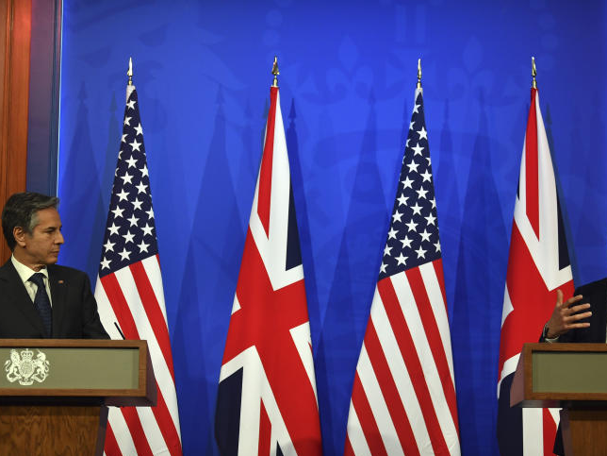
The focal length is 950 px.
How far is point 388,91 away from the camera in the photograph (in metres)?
4.93

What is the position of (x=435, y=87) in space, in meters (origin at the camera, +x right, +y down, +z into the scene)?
(0.68, -0.73, 4.92)

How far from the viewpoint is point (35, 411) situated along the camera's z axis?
2951mm

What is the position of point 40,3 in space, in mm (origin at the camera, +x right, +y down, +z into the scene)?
(-1339, -1141, 4935)

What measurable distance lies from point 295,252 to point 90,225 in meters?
1.09

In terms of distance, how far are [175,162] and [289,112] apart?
637 mm

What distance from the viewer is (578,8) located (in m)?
4.93

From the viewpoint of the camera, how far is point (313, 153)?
192 inches

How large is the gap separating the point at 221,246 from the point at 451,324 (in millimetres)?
1221

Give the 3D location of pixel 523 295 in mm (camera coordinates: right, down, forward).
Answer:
(1034, 314, 4437)

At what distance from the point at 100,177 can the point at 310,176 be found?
1073 millimetres

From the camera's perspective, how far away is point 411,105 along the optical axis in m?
4.91

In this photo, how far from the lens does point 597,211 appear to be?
15.6 ft

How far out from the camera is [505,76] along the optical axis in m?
4.90

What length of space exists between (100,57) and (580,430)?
10.7 feet

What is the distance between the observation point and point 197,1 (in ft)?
16.5

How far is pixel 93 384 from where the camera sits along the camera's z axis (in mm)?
2839

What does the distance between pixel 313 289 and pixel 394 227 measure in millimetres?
556
